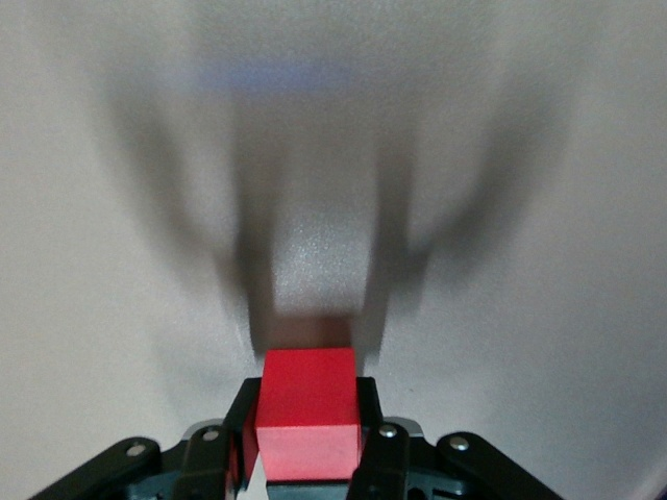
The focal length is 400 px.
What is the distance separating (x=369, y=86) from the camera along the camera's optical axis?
11.6 cm

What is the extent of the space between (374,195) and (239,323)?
0.246 ft

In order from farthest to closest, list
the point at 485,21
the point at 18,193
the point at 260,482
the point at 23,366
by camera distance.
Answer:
1. the point at 260,482
2. the point at 23,366
3. the point at 18,193
4. the point at 485,21

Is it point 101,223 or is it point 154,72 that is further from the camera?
point 101,223

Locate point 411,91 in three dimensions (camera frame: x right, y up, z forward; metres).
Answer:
(0.022, 0.047, 0.117)

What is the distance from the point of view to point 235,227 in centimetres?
13.9

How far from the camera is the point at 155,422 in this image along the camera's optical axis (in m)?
0.192

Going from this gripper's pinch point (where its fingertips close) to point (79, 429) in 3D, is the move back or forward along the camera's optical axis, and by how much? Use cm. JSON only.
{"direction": "forward", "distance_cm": 3.1}

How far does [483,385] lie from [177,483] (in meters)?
0.138

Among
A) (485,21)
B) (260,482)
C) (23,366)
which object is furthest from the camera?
(260,482)

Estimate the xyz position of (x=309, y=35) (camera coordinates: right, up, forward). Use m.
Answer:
(-0.007, 0.059, 0.109)

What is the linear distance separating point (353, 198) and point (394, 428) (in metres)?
0.072

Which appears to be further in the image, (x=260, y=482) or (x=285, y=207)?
(x=260, y=482)

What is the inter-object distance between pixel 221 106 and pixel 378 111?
0.047 meters

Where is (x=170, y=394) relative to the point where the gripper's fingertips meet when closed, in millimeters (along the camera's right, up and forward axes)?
(-64, -5, 18)

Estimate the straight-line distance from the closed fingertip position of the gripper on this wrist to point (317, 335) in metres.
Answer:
0.026

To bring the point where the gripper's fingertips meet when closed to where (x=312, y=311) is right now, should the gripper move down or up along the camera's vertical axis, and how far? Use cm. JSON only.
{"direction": "up", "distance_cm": 3.6}

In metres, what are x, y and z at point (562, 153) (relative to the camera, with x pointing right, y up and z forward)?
(0.072, 0.031, 0.127)

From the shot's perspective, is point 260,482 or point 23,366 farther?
point 260,482

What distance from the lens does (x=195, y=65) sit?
11.3 centimetres

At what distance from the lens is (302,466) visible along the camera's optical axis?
143mm

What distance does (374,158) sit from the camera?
127 mm

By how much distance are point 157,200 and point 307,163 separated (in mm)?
52

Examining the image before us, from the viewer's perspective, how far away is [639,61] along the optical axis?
0.372 ft

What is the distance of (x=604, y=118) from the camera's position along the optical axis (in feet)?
0.398

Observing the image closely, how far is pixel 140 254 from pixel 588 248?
162 mm

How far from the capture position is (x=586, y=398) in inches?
7.35
